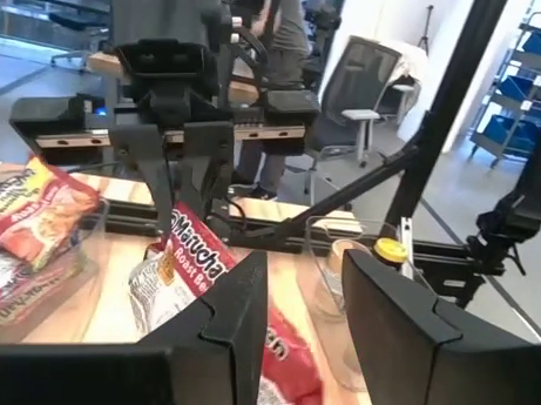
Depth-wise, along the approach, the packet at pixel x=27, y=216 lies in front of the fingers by 30.2 centimeters.
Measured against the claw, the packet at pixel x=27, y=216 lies left.
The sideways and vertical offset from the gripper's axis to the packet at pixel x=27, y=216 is 29.6 centimeters left and 10.8 centimeters down.
